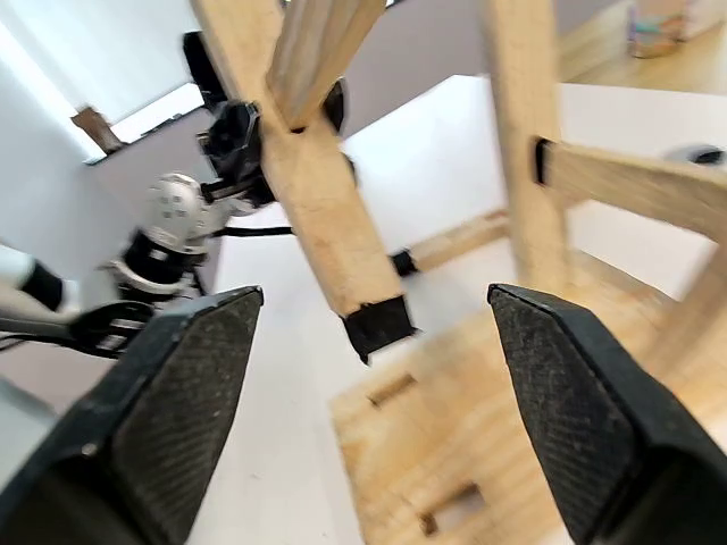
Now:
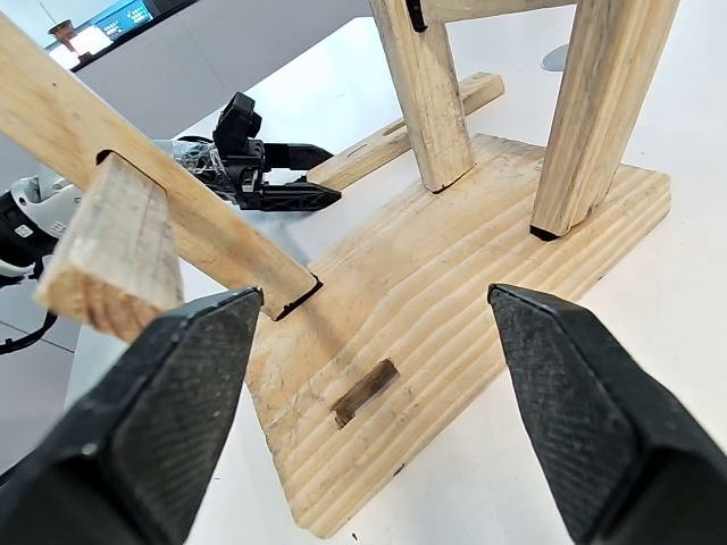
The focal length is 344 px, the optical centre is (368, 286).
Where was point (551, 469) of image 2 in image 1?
on the gripper
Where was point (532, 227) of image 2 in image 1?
hidden
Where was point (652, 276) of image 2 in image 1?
out of view
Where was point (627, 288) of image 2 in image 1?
out of view
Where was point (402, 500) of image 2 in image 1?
out of view
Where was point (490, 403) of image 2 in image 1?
out of view
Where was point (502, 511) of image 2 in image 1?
out of view
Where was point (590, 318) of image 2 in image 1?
on the gripper
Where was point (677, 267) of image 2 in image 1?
out of view
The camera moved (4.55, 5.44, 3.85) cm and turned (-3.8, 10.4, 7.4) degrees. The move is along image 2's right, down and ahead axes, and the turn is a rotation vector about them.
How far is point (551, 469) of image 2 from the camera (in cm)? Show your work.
Match in image 1: it moves with the camera, so can't triangulate
Depth ≈ 7.1 cm
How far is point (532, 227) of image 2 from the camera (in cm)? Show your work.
Match in image 1: hidden, so can't triangulate
Depth ≈ 18.6 cm
